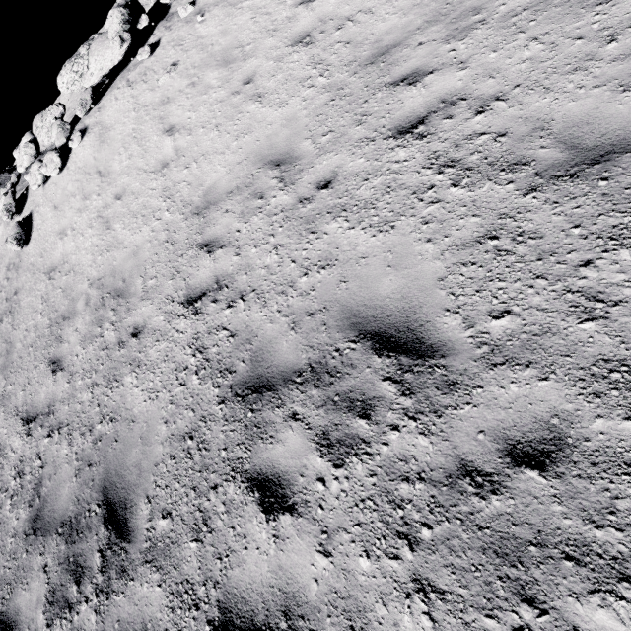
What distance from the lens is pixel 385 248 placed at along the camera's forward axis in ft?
12.3

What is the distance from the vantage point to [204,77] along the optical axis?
7.77m

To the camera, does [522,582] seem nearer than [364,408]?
Yes

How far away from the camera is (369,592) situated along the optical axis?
233 centimetres

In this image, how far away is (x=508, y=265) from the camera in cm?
290

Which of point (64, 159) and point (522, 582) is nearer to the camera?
point (522, 582)

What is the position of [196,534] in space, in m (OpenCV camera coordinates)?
(-1.24, 2.28, 3.29)

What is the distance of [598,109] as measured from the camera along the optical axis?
310 cm

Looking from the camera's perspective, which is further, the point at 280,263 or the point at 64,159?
the point at 64,159

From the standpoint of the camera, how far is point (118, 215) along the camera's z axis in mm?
7551

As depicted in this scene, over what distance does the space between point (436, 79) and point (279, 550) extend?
5989mm

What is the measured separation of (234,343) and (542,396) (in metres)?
3.49

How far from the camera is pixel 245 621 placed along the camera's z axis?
2.67 metres

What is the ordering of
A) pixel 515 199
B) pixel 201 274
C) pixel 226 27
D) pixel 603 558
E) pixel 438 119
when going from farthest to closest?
pixel 226 27, pixel 201 274, pixel 438 119, pixel 515 199, pixel 603 558

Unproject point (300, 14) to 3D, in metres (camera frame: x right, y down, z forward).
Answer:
(-0.33, -6.49, 6.80)

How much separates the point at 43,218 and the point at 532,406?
12457mm

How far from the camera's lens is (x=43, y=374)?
643 centimetres

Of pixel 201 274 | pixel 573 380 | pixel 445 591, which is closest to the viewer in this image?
pixel 445 591

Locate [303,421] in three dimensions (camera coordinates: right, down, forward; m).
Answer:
(-0.13, 1.10, 3.28)

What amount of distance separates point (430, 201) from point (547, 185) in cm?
111

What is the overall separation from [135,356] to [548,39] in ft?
23.7

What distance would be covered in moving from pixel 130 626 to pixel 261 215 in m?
5.33

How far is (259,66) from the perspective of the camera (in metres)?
6.92
